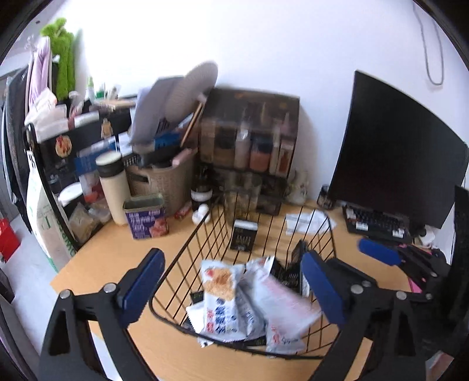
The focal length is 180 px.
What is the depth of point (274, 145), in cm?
40.5
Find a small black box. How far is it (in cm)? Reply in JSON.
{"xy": [244, 234], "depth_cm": 36.2}
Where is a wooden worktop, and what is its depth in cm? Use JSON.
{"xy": [111, 249], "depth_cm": 34.4}
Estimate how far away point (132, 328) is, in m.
0.208
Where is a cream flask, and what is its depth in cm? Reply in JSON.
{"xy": [113, 184], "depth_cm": 34.4}
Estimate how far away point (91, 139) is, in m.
0.349
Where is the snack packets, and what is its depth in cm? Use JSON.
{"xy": [231, 298], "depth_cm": 20.2}
